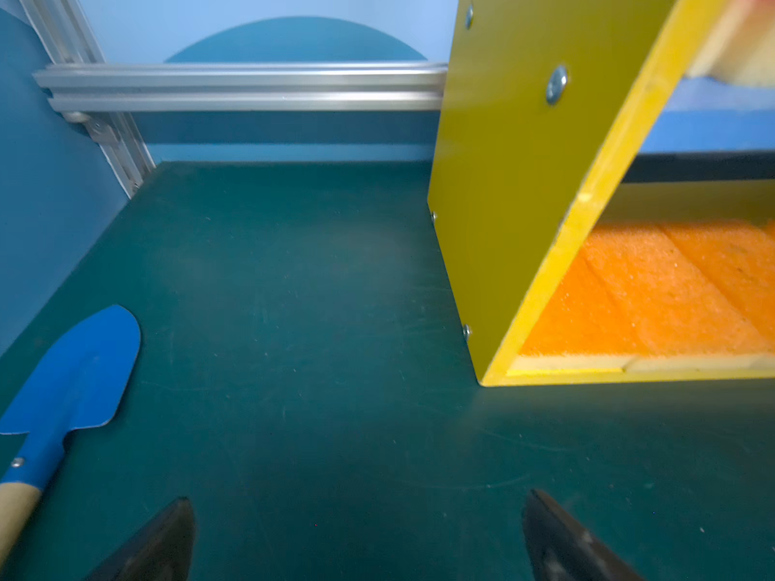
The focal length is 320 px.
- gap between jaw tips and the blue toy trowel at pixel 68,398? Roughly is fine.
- about 20 cm
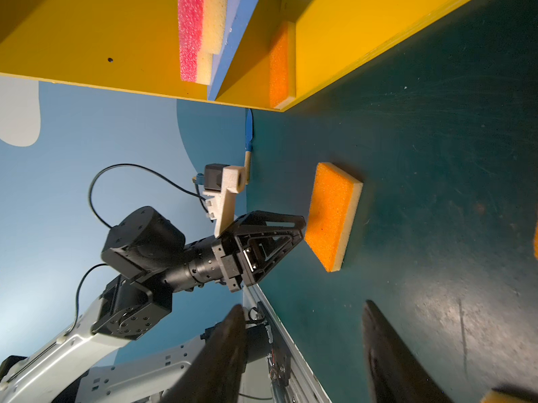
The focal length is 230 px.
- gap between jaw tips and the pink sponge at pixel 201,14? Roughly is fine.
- about 24 cm
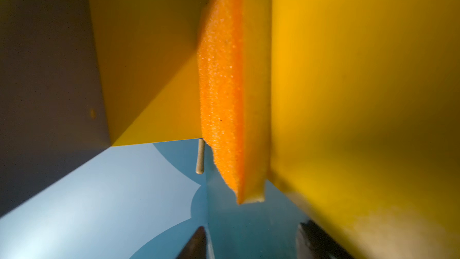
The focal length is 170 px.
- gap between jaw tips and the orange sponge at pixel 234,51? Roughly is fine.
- about 9 cm
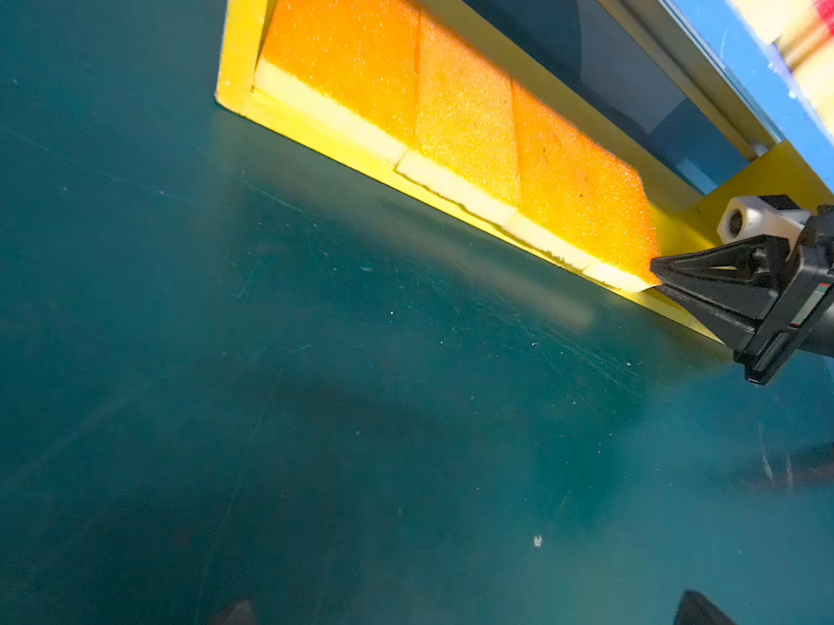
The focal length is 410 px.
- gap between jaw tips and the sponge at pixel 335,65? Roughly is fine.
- about 20 cm
